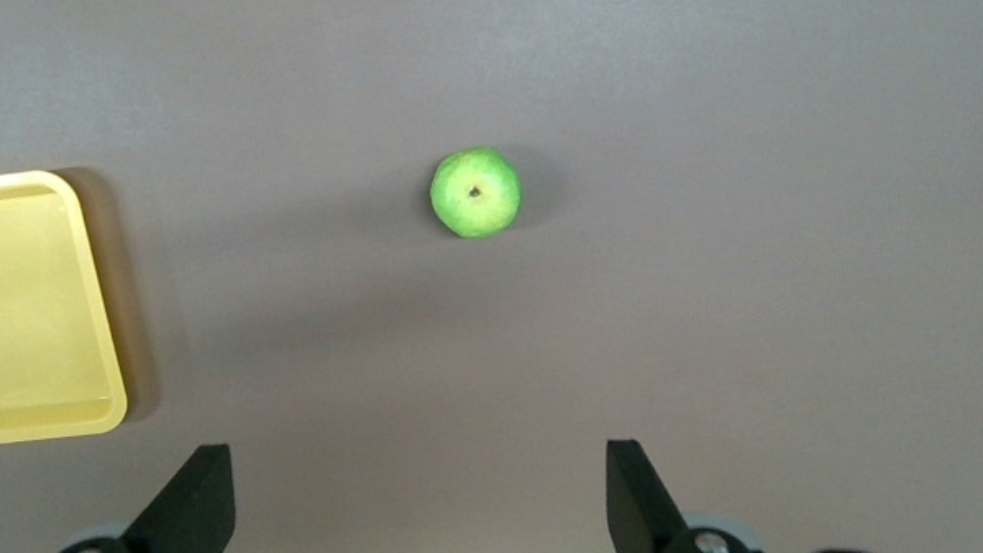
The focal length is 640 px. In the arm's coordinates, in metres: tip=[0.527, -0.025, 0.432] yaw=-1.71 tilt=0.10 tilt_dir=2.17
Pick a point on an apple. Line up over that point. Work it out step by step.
Apple: pixel (475, 191)
Going straight down, the gripper lands at: (476, 213)
Offset right in the picture ≈ -0.002 m
Offset up in the picture ≈ 0.019 m
Picture right, in the arm's axes = (cos(yaw), sin(yaw)) = (cos(-1.71), sin(-1.71)) = (-0.139, -0.990)
Picture up, in the arm's axes = (-sin(yaw), cos(yaw)) = (0.990, -0.139)
Move = offset right × picture right + offset up × picture up = -0.002 × (-0.139, -0.990) + 0.019 × (0.990, -0.139) = (0.019, -0.001) m
New position = tip + move = (0.527, -0.025) + (0.019, -0.001) = (0.546, -0.026) m
Length of the move = √(0.019² + (-0.001)²) = 0.019 m
Already lined up (within 0.02 m)? 0.019 < 0.02, so yes
